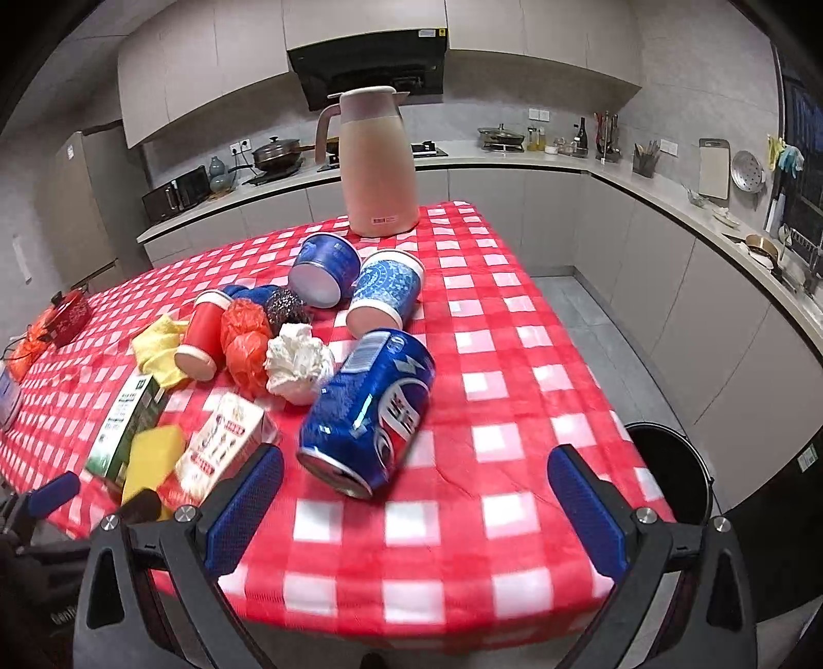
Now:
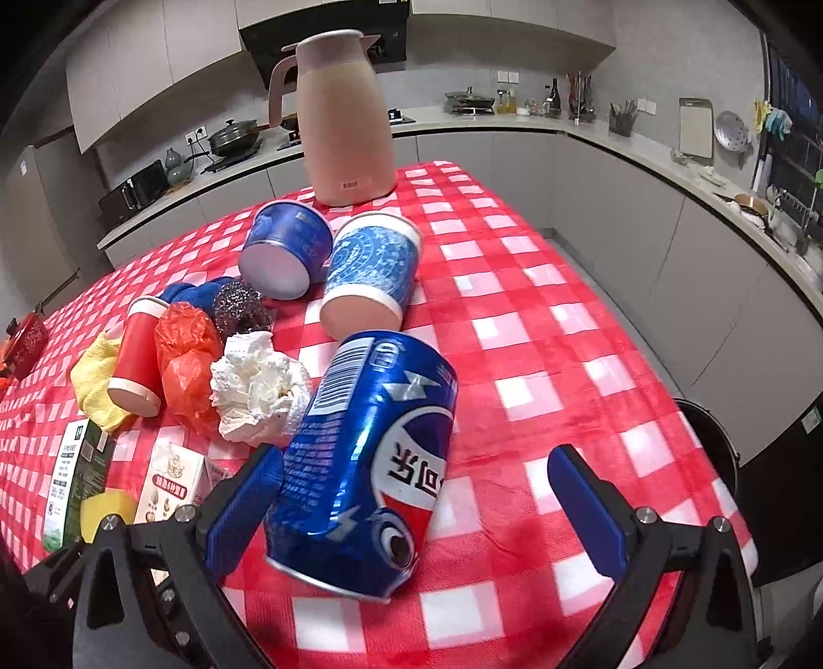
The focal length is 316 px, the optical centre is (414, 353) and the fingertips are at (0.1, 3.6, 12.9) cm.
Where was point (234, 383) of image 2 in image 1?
[284, 354]
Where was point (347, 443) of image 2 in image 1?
[367, 386]
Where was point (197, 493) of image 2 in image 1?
[253, 435]
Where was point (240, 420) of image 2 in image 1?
[283, 379]
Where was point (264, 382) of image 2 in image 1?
[304, 355]
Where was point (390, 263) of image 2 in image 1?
[397, 287]
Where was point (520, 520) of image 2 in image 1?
[463, 464]
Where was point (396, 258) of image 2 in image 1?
[402, 284]
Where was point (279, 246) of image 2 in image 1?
[320, 267]
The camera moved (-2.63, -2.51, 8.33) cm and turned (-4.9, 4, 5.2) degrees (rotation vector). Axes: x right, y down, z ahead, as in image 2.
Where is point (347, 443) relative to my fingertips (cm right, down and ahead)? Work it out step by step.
Same point in image 1: (367, 386)
Lens distortion: small
With the camera's turn undone = (367, 386) rotated by (4.9, -4, -5.2) degrees = (347, 364)
Shift in y = 364 - 443 = -79 px
Pixels from centre = 364 - 353 = 11 px
Depth = (focal length * move down - pixels from centre * move ahead) / shift = (316 * (-2.51) - 11 * 8.33) / (-79) = (-793.16 - 91.63) / (-79) = -884.79 / (-79) = 11.2 cm
Right of the camera ~ -2.5 cm
Down from the camera ~ 3.3 cm
Offset = (right, down, depth) - fingertips = (-2.5, 3.3, 11.2) - (0.1, 3.6, 12.9) = (-2.6, -0.3, -1.7) cm
Between the fingers? maybe
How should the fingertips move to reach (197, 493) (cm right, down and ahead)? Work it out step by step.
Same point in image 1: (253, 435)
Lens distortion: too large to triangulate
Depth ~ 11.8 cm
Right of the camera ~ -10.8 cm
Down from the camera ~ 6.9 cm
Offset = (right, down, depth) - fingertips = (-10.8, 6.9, 11.8) - (0.1, 3.6, 12.9) = (-10.9, 3.3, -1.1) cm
Between the fingers? no
